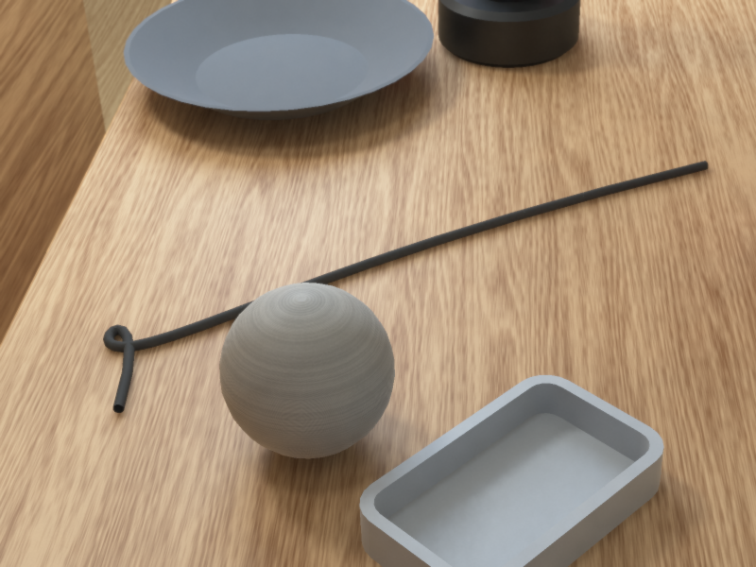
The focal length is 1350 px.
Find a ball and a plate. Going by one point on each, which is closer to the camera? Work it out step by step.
Ball: at (307, 370), depth ≈ 48.1 cm
Plate: at (277, 53), depth ≈ 81.2 cm
Depths: 48.1 < 81.2
Closer: ball
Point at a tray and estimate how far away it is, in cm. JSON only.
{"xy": [515, 483], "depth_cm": 50.3}
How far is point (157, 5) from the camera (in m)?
2.92
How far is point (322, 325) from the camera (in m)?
0.49
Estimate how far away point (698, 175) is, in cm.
68.6
